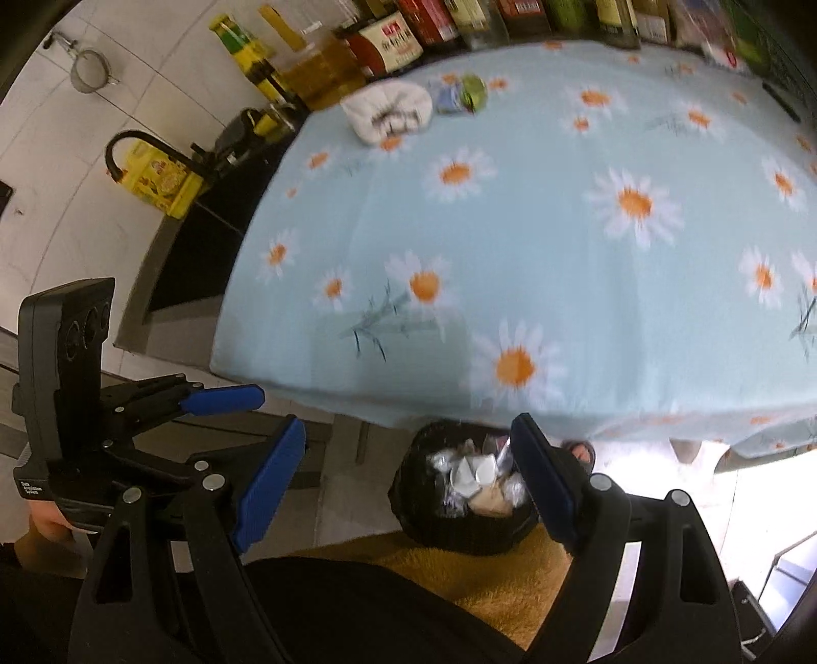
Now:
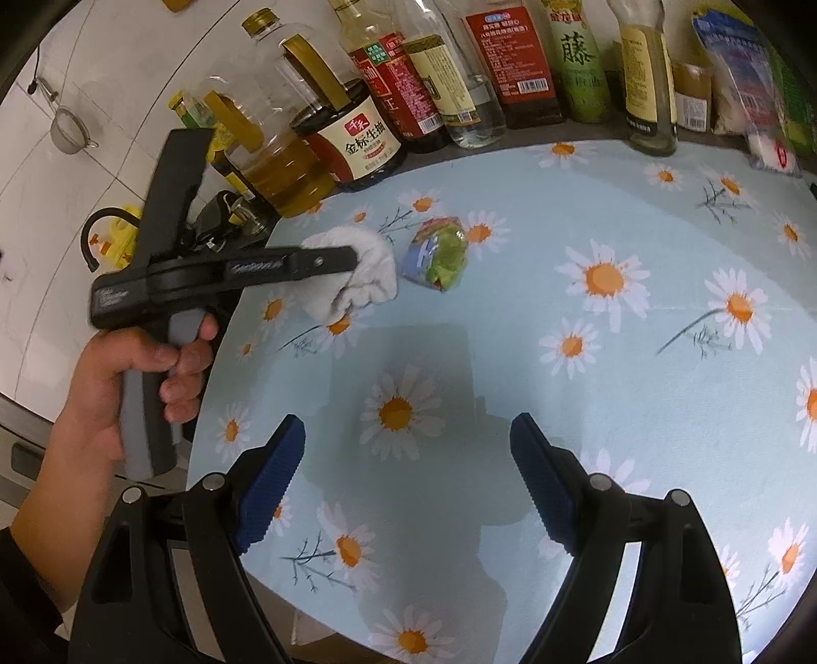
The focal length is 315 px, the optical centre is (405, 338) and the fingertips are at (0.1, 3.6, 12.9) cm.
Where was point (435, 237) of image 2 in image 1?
[461, 81]
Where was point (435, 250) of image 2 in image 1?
[464, 86]
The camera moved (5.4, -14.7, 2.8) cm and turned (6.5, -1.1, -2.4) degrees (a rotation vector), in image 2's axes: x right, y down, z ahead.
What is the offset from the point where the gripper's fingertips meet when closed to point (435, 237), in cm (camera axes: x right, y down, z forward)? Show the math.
In image 1: (461, 81)
Lens distortion: too large to triangulate
Depth: about 21.9 cm
Right of the camera: about 2.2 cm
Down from the camera: about -7.4 cm
Offset = (right, down, depth) - fingertips = (2.2, -7.4, 21.9) - (0.1, 3.6, 12.9) = (2.1, -11.0, 9.0) cm
Between the fingers? no
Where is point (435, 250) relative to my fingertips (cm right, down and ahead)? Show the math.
In image 1: (464, 86)
Lens distortion: too large to triangulate
Depth: about 21.5 cm
Right of the camera: about 2.2 cm
Down from the camera: about -6.2 cm
Offset = (right, down, depth) - fingertips = (2.2, -6.2, 21.5) - (0.1, 3.6, 12.9) = (2.1, -9.8, 8.6) cm
Between the fingers? no
